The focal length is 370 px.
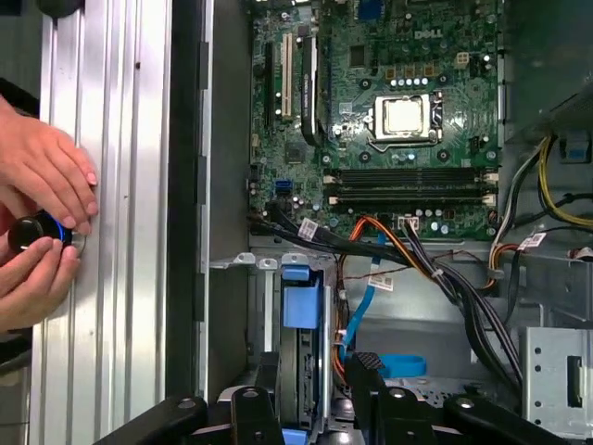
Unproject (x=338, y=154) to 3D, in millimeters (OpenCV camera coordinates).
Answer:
(45, -75, 375)

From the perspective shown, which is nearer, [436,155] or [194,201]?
[194,201]

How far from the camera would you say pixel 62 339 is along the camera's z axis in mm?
455

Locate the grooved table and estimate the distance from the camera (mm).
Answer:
(102, 232), 449 mm

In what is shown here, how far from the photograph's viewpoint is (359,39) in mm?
374

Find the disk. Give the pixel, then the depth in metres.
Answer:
(302, 307), 0.238 metres

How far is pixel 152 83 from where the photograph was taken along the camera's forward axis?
441 mm

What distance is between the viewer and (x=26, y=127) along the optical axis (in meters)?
0.44

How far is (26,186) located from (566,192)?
56.6 centimetres

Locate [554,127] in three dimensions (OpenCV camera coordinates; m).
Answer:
(0.217, -0.084, 0.303)

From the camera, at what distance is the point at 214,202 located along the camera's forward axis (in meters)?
0.26

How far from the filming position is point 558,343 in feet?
0.67

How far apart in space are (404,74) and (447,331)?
0.854 ft

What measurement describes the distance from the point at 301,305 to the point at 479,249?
0.21m

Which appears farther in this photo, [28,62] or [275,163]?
[28,62]

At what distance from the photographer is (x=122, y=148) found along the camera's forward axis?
1.464 ft

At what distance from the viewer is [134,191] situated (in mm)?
442

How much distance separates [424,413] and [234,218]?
0.865 ft

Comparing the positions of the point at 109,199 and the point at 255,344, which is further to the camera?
the point at 109,199
